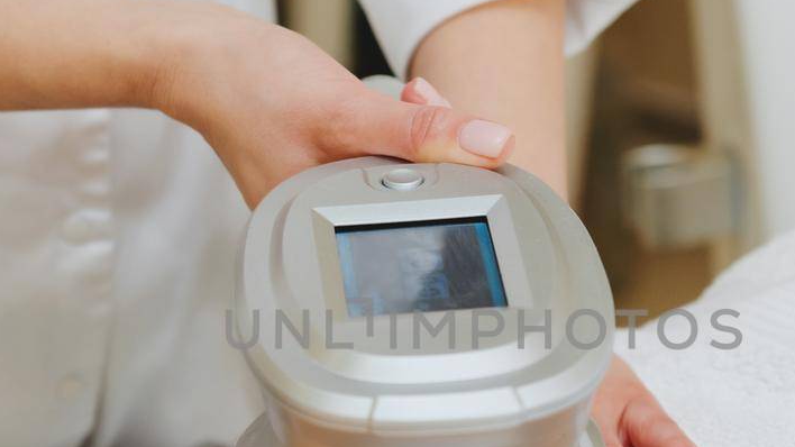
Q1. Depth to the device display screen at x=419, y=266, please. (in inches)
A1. About 33.2 inches.

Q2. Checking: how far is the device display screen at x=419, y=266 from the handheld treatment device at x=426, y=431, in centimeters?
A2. About 7.5 centimeters.

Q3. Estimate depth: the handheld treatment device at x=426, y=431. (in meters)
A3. About 0.792 meters.

